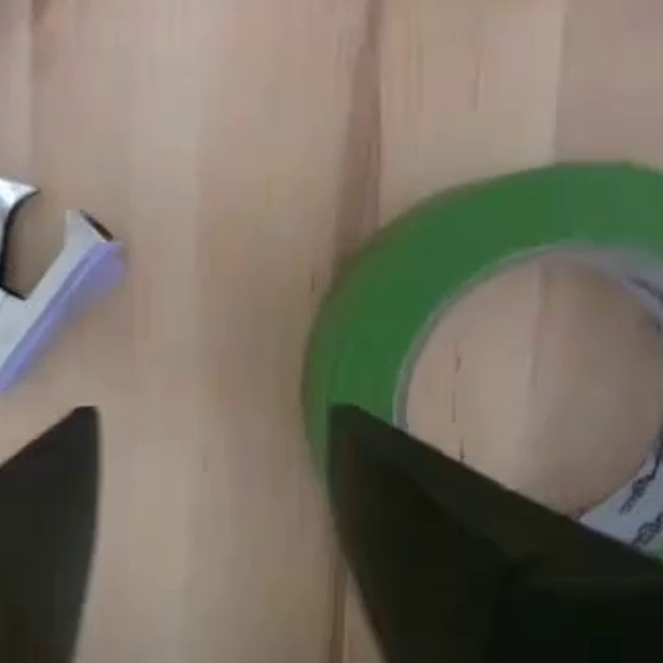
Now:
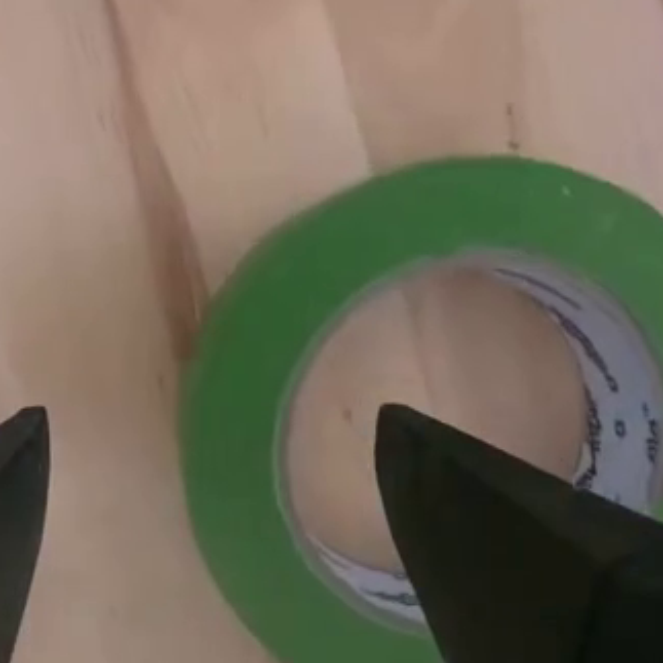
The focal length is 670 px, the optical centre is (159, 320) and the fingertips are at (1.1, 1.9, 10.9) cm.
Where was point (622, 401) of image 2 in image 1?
out of view
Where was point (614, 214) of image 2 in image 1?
out of view
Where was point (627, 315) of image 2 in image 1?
out of view
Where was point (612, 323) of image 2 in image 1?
out of view
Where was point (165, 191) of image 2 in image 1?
[371, 130]
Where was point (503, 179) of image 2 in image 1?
out of view
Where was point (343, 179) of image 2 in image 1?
[525, 161]
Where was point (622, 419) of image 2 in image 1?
out of view
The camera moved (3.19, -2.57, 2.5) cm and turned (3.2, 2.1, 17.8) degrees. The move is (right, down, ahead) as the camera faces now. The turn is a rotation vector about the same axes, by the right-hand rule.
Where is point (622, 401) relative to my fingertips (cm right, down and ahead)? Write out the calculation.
Same point in image 1: out of view, so can't triangulate
Depth ≈ 14.7 cm
Right of the camera = (x - centre x) × depth / focal length = (622 - 159) × 14.7 / 670 = 10.2 cm
Down from the camera = (y - centre y) × depth / focal length = (401 - 320) × 14.7 / 670 = 1.8 cm
Offset = (right, down, depth) - fingertips = (10.2, 1.8, 14.7) - (1.1, 1.9, 10.9) = (9.1, -0.1, 3.8) cm
Would the fingertips close on that exact spot? no
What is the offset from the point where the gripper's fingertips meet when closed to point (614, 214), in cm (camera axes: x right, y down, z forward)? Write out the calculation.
Same point in image 1: out of view, so can't triangulate
Depth ≈ 13.5 cm
Right of the camera = (x - centre x) × depth / focal length = (614 - 159) × 13.5 / 670 = 9.2 cm
Down from the camera = (y - centre y) × depth / focal length = (214 - 320) × 13.5 / 670 = -2.1 cm
Offset = (right, down, depth) - fingertips = (9.2, -2.1, 13.5) - (1.1, 1.9, 10.9) = (8.1, -4.0, 2.6) cm
Would the fingertips close on that exact spot? no
